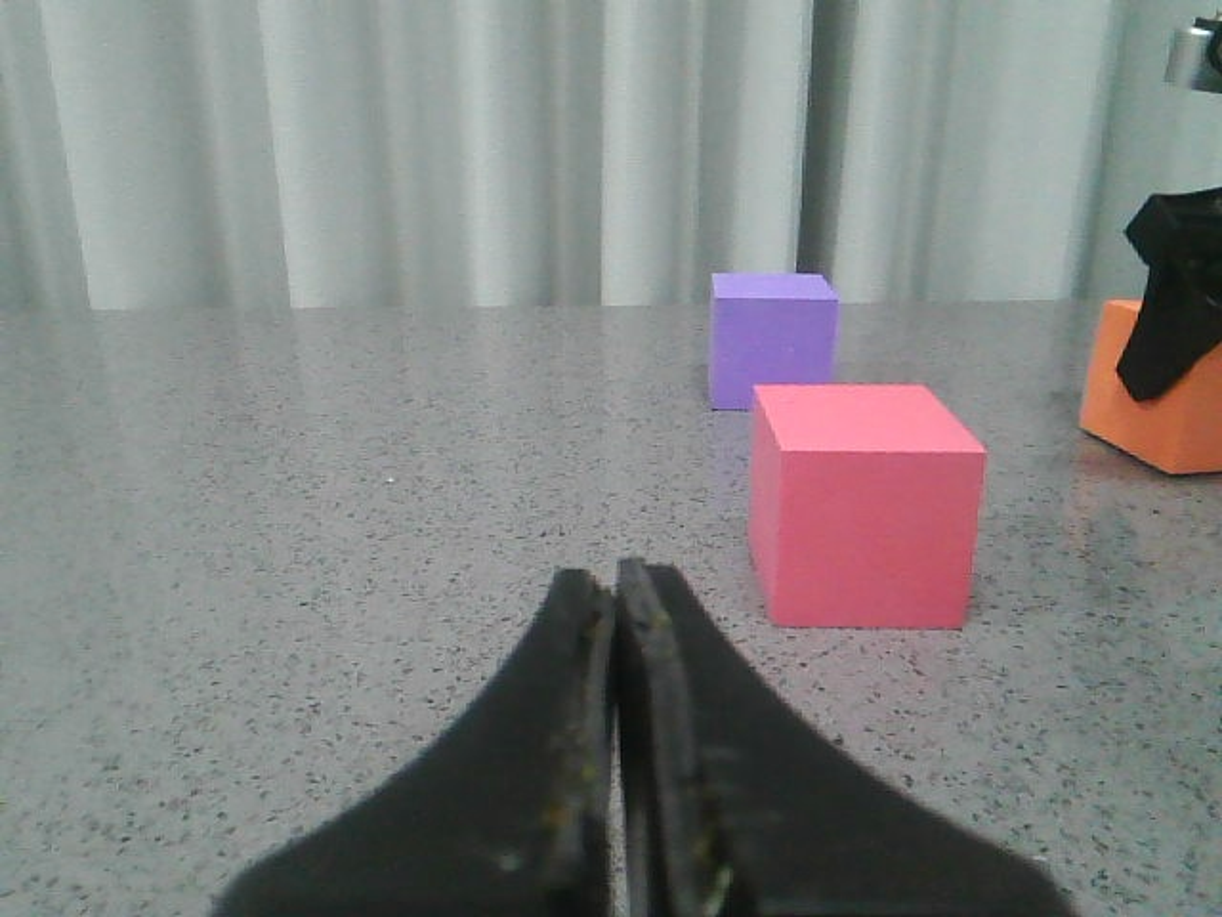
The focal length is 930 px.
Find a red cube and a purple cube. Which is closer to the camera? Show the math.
Red cube: pixel (867, 472), depth ≈ 27.7 cm
Purple cube: pixel (774, 323), depth ≈ 46.7 cm
Compare the depths: 27.7 < 46.7
Closer: red cube
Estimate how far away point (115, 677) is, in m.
0.27
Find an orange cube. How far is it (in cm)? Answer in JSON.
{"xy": [1173, 430], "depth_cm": 40.0}
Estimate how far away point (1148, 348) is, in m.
0.40
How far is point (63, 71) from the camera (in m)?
0.63
